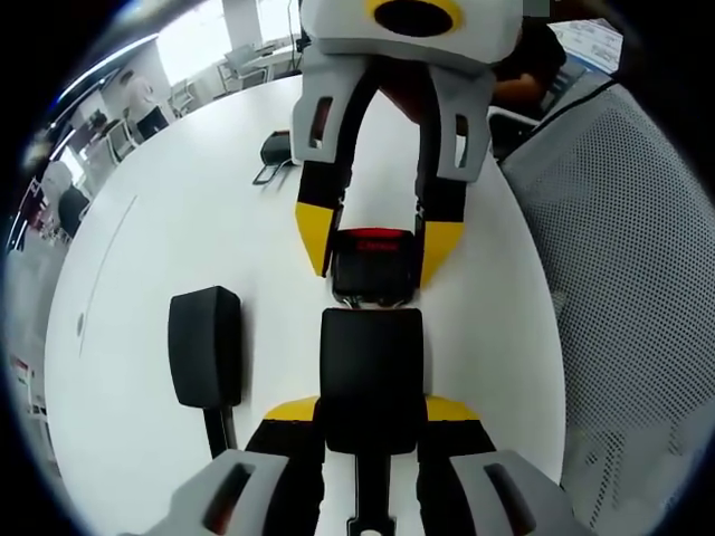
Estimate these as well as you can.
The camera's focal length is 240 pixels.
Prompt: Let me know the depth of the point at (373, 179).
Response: 193 millimetres

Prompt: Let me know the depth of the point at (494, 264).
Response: 157 millimetres

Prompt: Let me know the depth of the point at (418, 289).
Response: 150 millimetres

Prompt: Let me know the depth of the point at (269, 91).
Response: 338 millimetres

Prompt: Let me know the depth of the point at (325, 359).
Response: 103 millimetres

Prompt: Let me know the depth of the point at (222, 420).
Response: 109 millimetres

